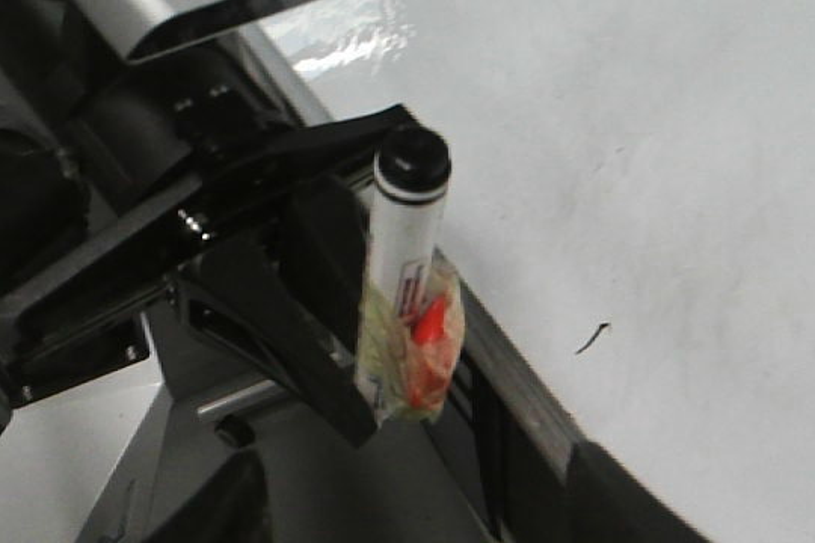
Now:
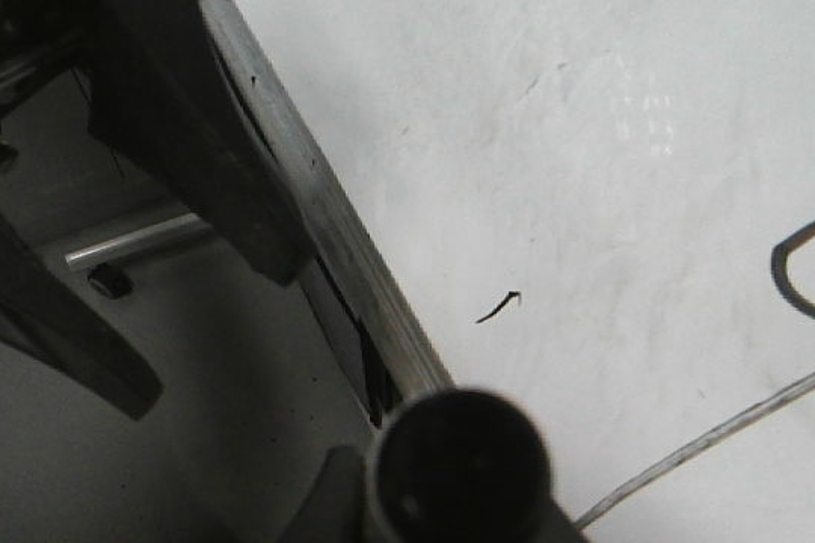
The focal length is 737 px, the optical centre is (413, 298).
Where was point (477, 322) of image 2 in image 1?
[576, 353]
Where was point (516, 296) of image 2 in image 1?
[607, 326]
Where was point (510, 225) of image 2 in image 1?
[595, 273]
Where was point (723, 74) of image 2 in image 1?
[744, 132]
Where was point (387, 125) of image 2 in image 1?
[487, 218]
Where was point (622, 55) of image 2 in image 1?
[666, 133]
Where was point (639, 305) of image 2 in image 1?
[706, 314]
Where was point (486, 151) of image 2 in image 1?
[569, 221]
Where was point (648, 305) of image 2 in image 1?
[713, 312]
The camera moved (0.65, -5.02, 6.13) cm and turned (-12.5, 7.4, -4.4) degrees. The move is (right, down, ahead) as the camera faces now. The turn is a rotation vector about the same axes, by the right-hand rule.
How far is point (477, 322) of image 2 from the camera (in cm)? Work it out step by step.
In image 1: (576, 353)
Lens distortion: small
Without the rotation = (576, 353) rotated by (12.5, -7.4, 4.4) degrees = (480, 200)
Parallax in y = 200 - 322 = -122 px
Pixels from centre = 200 - 298 = -98 px
Depth = (focal length * move down - pixels from centre * move ahead) / parallax = (737 * (-5.02) - (-98) * 6.13) / (-122) = (-3699.74 - (-600.74)) / (-122) = -3099 / (-122) = 25.4 cm
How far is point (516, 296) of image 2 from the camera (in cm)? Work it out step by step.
In image 1: (607, 326)
Lens distortion: small
Without the rotation = (607, 326) rotated by (12.5, -7.4, 4.4) degrees = (513, 176)
Parallax in y = 176 - 296 = -120 px
Pixels from centre = 176 - 298 = -122 px
Depth = (focal length * move down - pixels from centre * move ahead) / parallax = (737 * (-5.02) - (-122) * 6.13) / (-120) = (-3699.74 - (-747.86)) / (-120) = -2951.88 / (-120) = 24.6 cm
